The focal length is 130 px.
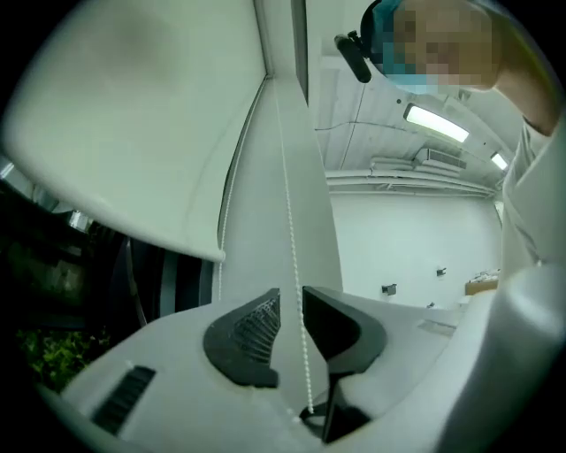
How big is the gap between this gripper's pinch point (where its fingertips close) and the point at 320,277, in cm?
10.7

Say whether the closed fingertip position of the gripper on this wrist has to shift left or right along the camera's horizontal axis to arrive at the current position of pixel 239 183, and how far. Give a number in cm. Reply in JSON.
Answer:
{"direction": "left", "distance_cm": 11.3}

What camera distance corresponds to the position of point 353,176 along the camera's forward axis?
1583mm

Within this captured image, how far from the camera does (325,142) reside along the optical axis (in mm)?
1509

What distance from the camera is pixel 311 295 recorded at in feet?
0.283

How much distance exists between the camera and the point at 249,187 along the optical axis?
0.278 metres

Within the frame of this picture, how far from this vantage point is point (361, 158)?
5.529 ft

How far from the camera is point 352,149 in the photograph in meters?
1.569

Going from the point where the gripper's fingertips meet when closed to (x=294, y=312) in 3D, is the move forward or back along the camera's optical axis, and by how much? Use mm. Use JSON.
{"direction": "forward", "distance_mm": 75}

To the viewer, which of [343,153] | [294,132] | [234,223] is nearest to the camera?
[234,223]

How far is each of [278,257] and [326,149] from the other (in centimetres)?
183.9

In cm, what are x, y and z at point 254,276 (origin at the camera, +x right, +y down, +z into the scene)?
(-5.2, 8.5, 21.1)

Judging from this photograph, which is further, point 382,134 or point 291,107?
point 382,134

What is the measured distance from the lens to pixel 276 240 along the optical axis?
0.231 meters

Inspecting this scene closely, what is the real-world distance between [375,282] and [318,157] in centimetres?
186.1

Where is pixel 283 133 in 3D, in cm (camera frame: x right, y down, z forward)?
(-0.7, -26.7, 33.9)

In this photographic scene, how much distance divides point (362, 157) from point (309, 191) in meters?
1.986

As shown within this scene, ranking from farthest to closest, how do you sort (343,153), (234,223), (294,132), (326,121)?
(343,153) > (326,121) > (294,132) > (234,223)

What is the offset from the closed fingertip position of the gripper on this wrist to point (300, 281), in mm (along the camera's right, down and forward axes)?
(15, 36, 92)

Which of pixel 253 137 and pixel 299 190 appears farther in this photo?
pixel 253 137

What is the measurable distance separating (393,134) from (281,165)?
1.982m

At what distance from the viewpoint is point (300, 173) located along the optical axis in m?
0.279

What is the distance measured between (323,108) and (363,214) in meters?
1.484

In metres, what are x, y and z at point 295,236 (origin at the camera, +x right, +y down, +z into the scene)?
(0.018, 0.019, 0.230)

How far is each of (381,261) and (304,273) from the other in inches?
75.06

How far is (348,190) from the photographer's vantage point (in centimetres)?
183.4

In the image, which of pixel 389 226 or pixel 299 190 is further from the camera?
pixel 389 226
